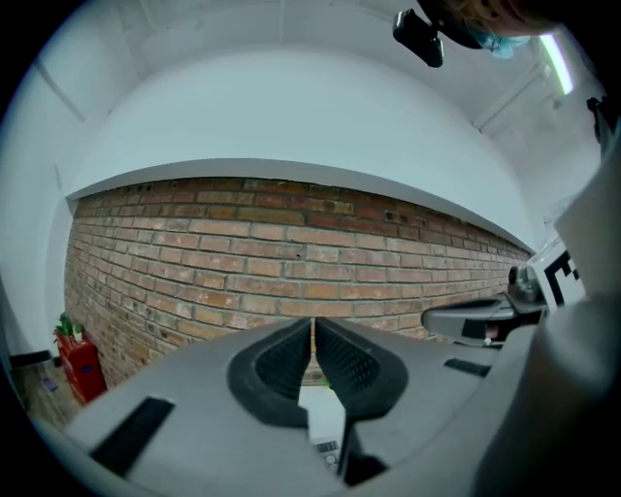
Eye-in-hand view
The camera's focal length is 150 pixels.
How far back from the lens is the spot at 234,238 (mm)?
441 mm.
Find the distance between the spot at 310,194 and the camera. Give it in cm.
Roughly 49.8 cm from the viewpoint.
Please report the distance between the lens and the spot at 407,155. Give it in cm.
The camera is 42.0 cm from the spot at 407,155.
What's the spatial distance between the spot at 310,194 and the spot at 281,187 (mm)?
Roughly 103 mm.
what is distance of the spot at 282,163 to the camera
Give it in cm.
About 37.0 cm.
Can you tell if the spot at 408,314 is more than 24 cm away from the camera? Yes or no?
yes
